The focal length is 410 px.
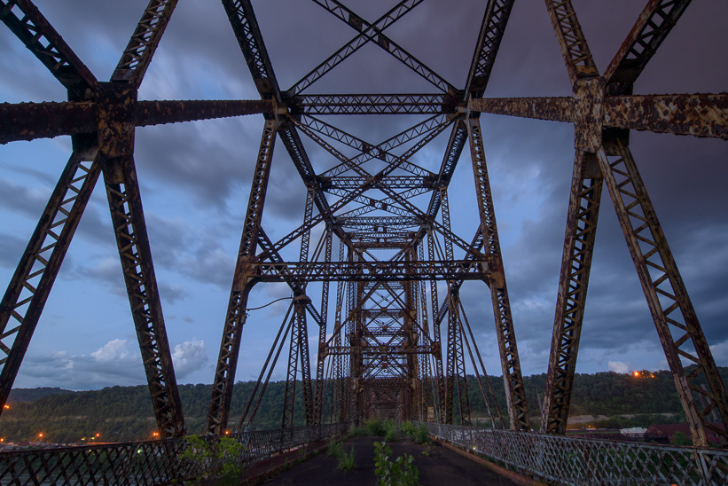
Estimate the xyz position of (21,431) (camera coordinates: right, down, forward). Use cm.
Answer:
(-4731, 2600, 5995)

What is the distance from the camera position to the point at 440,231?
42.0 ft

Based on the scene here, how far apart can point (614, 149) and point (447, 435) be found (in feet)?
53.5

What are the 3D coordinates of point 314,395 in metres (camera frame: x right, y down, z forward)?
(-2.52, 7.80, 21.69)

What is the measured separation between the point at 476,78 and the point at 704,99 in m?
9.50

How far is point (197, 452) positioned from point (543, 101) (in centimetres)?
728

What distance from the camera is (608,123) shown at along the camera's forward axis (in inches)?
183

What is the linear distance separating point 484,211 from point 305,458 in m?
9.46

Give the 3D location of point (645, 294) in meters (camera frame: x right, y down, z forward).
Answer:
(3.00, 0.55, 4.30)

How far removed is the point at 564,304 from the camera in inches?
225

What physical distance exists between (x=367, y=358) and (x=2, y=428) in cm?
5757

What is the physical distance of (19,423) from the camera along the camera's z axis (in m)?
64.6

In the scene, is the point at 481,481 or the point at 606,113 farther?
the point at 481,481

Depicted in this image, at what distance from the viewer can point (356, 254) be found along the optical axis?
3050cm

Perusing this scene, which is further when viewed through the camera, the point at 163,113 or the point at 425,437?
the point at 425,437

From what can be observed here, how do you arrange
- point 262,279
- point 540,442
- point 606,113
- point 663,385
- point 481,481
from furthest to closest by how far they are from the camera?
point 663,385, point 262,279, point 481,481, point 540,442, point 606,113

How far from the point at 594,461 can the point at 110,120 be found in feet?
25.6

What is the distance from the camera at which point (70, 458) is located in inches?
195

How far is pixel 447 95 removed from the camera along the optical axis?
1296 cm

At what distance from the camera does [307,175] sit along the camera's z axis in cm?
1736

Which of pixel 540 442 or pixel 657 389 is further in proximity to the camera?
pixel 657 389

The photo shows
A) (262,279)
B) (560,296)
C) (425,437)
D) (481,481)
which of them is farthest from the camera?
(425,437)

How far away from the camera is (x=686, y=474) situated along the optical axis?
148 inches
